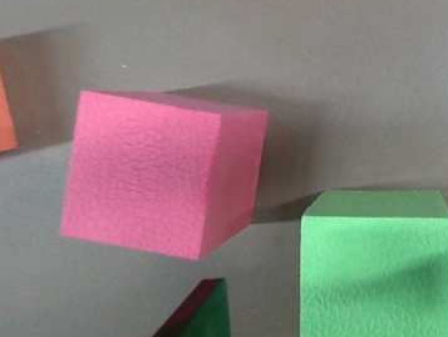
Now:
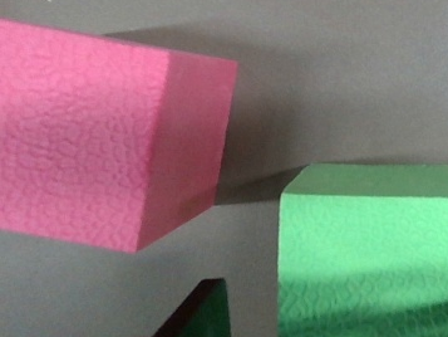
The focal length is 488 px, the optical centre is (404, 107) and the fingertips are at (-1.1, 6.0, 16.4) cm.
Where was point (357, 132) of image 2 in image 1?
[362, 164]
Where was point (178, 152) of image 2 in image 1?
[226, 185]
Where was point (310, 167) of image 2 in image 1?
[325, 193]
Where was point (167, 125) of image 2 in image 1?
[219, 165]
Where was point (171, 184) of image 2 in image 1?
[221, 209]
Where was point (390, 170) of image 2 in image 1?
[387, 195]
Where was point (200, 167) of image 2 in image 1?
[241, 195]
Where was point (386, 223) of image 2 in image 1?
[379, 237]
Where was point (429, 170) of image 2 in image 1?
[419, 194]
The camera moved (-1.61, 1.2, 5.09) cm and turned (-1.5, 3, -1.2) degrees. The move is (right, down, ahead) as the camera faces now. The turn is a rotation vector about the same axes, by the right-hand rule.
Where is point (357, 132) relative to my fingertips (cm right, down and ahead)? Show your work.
Same point in image 1: (362, 164)
Lens distortion: small
Without the rotation = (362, 164) rotated by (1.5, -3, 1.2) degrees = (335, 150)
Shift in x = 335 - 357 = -22 px
Pixels from centre = 335 - 404 = -69 px
Depth = (focal length * move right - pixels from centre * move ahead) / shift = (488 * (-1.61) - (-69) * 5.09) / (-22) = (-785.68 - (-351.21)) / (-22) = -434.47 / (-22) = 19.7 cm
Right of the camera = (x - centre x) * depth / focal length = (357 - 404) * 19.7 / 488 = -1.9 cm
Down from the camera = (y - centre y) * depth / focal length = (132 - 107) * 19.7 / 488 = 1.0 cm
From the fingertips = (right, down, depth) - fingertips = (-1.9, 1.0, 19.7) - (-1.1, 6.0, 16.4) = (-0.8, -5.0, 3.3) cm
Between the fingers? no
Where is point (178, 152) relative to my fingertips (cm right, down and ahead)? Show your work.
Same point in image 1: (226, 185)
Lens distortion: small
Without the rotation = (226, 185) rotated by (1.5, -3, 1.2) degrees = (196, 169)
Shift in x = 196 - 178 = 18 px
Pixels from centre = 196 - 404 = -208 px
Depth = (focal length * move right - pixels from centre * move ahead) / shift = (488 * (-1.61) - (-208) * 5.09) / 18 = (-785.68 - (-1058.72)) / 18 = 273.04 / 18 = 15.2 cm
Right of the camera = (x - centre x) * depth / focal length = (178 - 404) * 15.2 / 488 = -7.0 cm
Down from the camera = (y - centre y) * depth / focal length = (152 - 107) * 15.2 / 488 = 1.4 cm
From the fingertips = (right, down, depth) - fingertips = (-7.0, 1.4, 15.2) - (-1.1, 6.0, 16.4) = (-5.9, -4.6, -1.2) cm
Between the fingers? no
